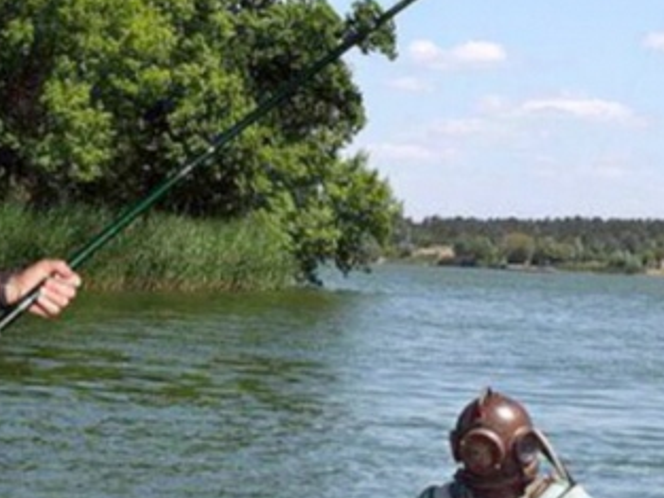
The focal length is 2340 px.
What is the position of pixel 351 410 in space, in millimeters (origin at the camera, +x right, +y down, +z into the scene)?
(262, 2206, 31979)

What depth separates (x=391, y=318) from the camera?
66.7 metres

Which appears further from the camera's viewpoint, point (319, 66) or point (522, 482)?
point (522, 482)

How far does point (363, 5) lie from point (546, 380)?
3771 cm

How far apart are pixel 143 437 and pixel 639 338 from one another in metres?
43.3

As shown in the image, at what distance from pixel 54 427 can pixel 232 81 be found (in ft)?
156

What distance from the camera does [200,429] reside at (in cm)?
2728

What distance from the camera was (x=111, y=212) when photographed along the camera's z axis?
70.5 m

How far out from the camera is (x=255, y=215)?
7530 cm

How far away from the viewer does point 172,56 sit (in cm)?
7395

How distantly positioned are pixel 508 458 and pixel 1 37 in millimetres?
61733

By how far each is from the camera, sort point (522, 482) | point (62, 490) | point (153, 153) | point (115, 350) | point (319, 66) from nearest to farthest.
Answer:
point (319, 66), point (522, 482), point (62, 490), point (115, 350), point (153, 153)

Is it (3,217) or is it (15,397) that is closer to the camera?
(15,397)

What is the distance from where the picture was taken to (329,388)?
35.6m

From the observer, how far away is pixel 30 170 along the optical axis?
237 ft

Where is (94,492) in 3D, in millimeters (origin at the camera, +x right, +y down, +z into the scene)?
(-2105, 2162, 20587)

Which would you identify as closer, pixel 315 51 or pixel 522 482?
pixel 522 482

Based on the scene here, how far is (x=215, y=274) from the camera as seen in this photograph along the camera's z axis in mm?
66894

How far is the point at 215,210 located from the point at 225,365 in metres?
37.5

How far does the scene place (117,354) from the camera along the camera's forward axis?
38076 mm

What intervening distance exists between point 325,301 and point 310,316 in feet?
38.6

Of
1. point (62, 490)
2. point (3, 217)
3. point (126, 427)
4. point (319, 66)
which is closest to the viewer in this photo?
point (319, 66)

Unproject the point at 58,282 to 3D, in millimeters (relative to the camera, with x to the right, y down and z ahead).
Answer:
(-875, 108, 7443)
